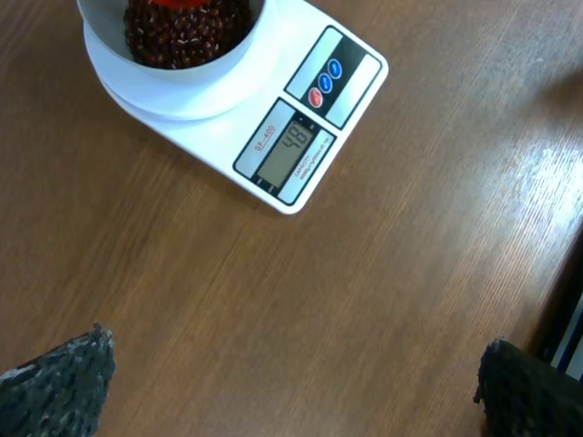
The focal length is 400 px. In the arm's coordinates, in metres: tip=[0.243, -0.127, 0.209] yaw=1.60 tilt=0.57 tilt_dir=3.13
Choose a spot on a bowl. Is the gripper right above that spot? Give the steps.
Bowl: pixel (209, 73)
Spot straight below the gripper: (293, 293)
Error right in the image ≈ -0.058 m
Error up in the image ≈ 0.149 m
Image right, in the arm's axes = (cos(yaw), sin(yaw)) = (cos(1.60), sin(1.60)) = (-0.029, 1.000)
Image up, in the arm's axes = (-sin(yaw), cos(yaw)) = (-1.000, -0.029)
Move = error right × image right + error up × image up = -0.058 × (-0.029, 1.000) + 0.149 × (-1.000, -0.029) = (-0.147, -0.062) m
Goal = tip + move = (0.243, -0.127) + (-0.147, -0.062) = (0.096, -0.189) m
Distance to move = √((-0.147)² + (-0.062)²) = 0.160 m
Lined up (within 0.02 m)? 0.160 ≥ 0.02, so no
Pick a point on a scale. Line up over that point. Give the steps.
Scale: pixel (262, 121)
Spot straight below the gripper: (293, 293)
Error right in the image ≈ -0.025 m
Error up in the image ≈ 0.133 m
Image right, in the arm's axes = (cos(yaw), sin(yaw)) = (cos(1.60), sin(1.60)) = (-0.029, 1.000)
Image up, in the arm's axes = (-sin(yaw), cos(yaw)) = (-1.000, -0.029)
Move = error right × image right + error up × image up = -0.025 × (-0.029, 1.000) + 0.133 × (-1.000, -0.029) = (-0.132, -0.029) m
Goal = tip + move = (0.243, -0.127) + (-0.132, -0.029) = (0.111, -0.156) m
Distance to move = √((-0.132)² + (-0.029)²) = 0.135 m
Lined up before moving (within 0.02 m)? 0.135 ≥ 0.02, so no
